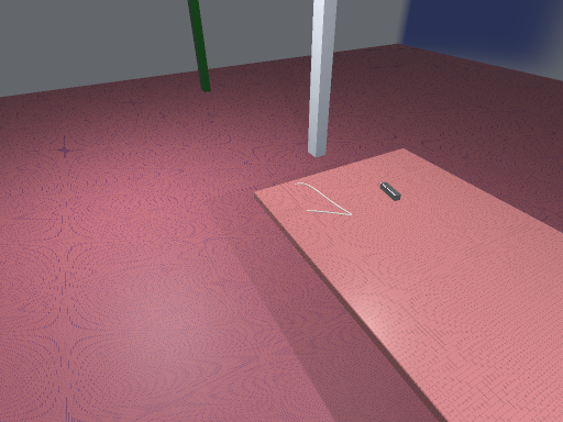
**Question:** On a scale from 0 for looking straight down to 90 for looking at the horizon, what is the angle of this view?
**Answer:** 53°.

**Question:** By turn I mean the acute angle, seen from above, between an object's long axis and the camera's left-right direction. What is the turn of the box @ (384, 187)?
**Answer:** 70°.

